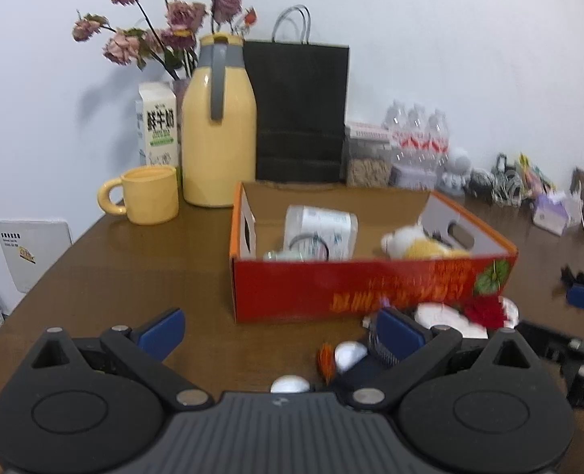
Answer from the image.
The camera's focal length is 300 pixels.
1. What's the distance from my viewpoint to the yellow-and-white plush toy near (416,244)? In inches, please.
approximately 12.6 in
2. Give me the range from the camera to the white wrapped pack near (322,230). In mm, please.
approximately 340 mm
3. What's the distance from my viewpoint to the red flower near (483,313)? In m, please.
approximately 0.258 m
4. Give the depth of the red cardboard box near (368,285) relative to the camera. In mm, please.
approximately 264 mm
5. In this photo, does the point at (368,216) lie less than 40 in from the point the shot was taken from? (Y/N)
Y
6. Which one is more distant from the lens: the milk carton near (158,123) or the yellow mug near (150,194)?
the milk carton
